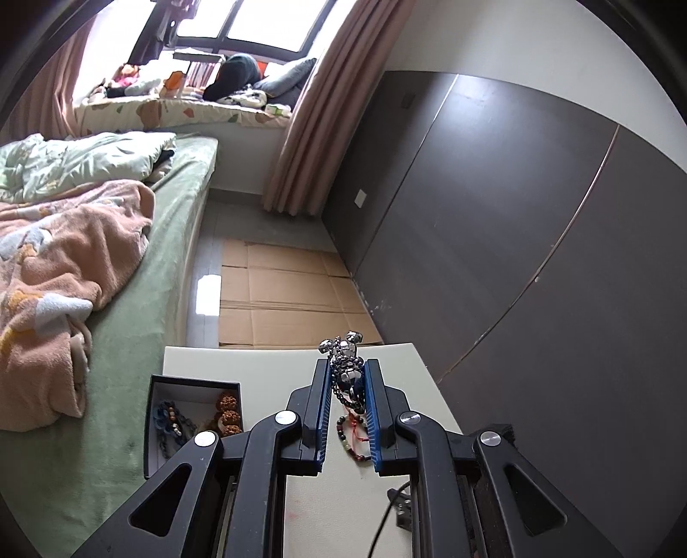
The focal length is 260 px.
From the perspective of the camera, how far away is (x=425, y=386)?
17.34 inches

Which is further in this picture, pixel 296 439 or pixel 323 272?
pixel 323 272

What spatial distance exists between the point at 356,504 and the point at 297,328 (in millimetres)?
828

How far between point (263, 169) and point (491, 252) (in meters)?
1.442

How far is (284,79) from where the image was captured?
4.247ft

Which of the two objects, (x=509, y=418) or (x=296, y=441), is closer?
(x=296, y=441)

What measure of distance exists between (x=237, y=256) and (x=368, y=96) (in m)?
1.237

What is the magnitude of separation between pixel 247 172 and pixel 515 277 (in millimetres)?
1599

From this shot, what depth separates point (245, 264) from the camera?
120.7 centimetres

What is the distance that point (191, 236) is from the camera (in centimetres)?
76.4

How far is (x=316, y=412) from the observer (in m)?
0.083

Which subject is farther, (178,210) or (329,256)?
(329,256)

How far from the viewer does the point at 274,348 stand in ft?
3.039

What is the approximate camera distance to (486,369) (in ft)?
2.320

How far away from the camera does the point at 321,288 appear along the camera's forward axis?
1297 mm

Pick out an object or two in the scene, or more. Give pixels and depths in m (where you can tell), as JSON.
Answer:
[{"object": "box", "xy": [193, 412], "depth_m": 0.257}, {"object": "silver chain", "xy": [347, 365]}]

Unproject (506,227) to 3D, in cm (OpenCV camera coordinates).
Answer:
(48.3, -21.2, 66.6)

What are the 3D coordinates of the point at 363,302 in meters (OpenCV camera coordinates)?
(0.092, 0.020, 1.328)
